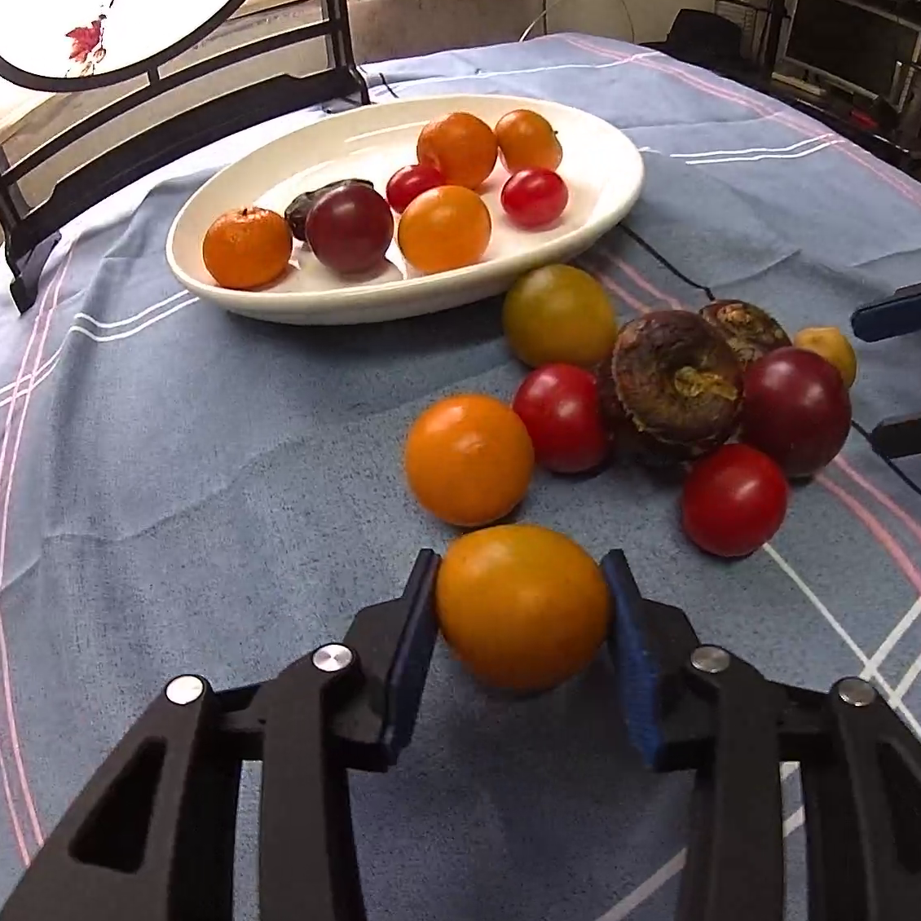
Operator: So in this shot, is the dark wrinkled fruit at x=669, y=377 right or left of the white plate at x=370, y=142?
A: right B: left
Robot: A
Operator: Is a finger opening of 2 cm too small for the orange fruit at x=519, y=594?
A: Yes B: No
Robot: A
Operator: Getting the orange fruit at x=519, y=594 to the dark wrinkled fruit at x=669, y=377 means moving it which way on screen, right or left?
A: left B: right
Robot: B
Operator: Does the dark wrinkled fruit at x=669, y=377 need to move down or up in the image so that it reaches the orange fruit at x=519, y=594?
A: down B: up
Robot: A
